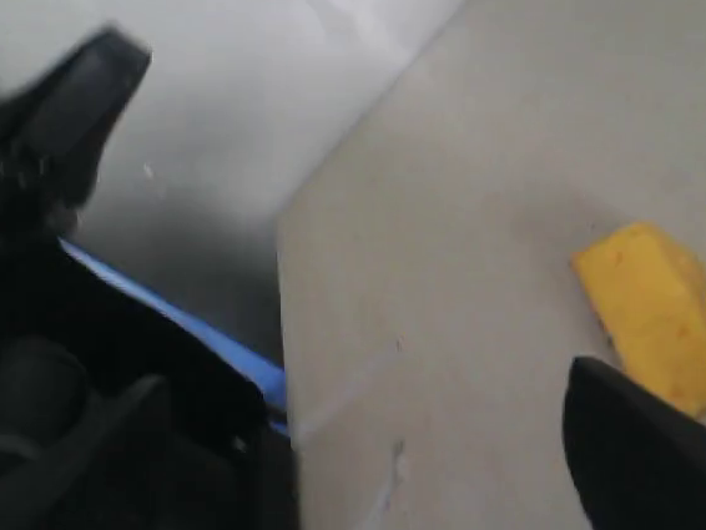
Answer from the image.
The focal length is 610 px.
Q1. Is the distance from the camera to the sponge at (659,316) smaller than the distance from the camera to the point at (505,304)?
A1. Yep

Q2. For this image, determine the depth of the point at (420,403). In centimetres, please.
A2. Approximately 34.1 centimetres

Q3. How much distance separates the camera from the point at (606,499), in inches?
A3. Approximately 3.6 inches

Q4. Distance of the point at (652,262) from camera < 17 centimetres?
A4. Nope

